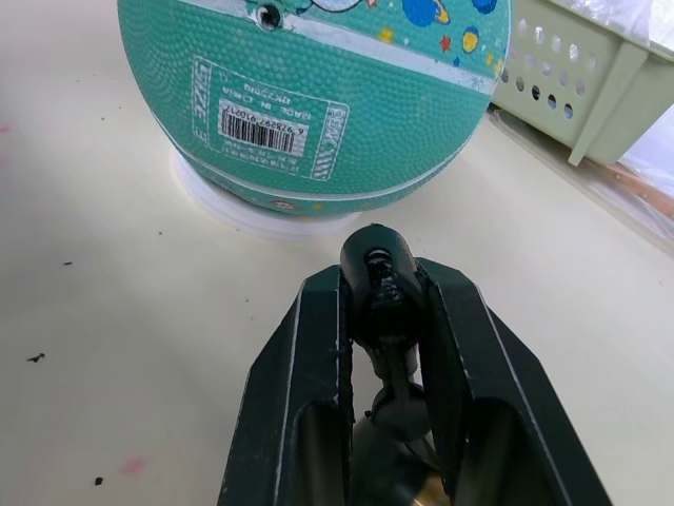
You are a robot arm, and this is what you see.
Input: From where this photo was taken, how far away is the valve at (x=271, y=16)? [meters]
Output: 0.111 m
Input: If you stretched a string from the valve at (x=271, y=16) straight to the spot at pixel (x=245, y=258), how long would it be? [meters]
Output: 0.118 m
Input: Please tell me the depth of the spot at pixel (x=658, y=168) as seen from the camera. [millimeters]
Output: 458 mm
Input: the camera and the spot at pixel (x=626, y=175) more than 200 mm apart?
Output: Yes
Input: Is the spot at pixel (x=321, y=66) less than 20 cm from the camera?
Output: Yes
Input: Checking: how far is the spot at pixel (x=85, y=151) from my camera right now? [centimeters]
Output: 21.0 cm
